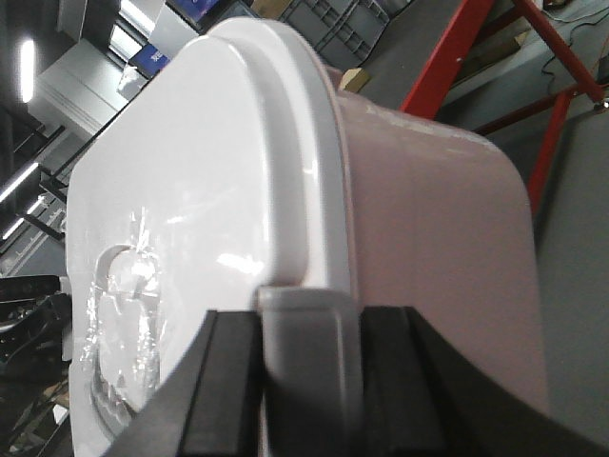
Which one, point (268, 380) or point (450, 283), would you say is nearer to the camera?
point (268, 380)

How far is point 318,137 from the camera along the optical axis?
11.5cm

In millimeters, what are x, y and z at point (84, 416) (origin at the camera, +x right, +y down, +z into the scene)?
(-107, 100, 234)

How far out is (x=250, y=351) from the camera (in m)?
0.089

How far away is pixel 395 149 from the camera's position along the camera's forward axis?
0.132m

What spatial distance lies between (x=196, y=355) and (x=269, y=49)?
8.6 cm

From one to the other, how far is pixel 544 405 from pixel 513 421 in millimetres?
132

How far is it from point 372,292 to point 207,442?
59 millimetres

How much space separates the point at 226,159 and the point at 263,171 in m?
0.020

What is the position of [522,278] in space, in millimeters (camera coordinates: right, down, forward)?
(80, 24, 175)

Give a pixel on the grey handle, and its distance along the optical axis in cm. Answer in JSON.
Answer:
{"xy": [309, 333], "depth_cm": 9.9}

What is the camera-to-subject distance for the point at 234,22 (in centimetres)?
16.3

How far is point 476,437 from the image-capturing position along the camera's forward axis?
2.58 inches

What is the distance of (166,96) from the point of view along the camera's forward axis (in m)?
0.178

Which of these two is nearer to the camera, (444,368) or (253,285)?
(444,368)

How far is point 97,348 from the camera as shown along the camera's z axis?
21.8 cm

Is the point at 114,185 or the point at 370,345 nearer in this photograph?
the point at 370,345

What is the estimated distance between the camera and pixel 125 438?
0.070 meters
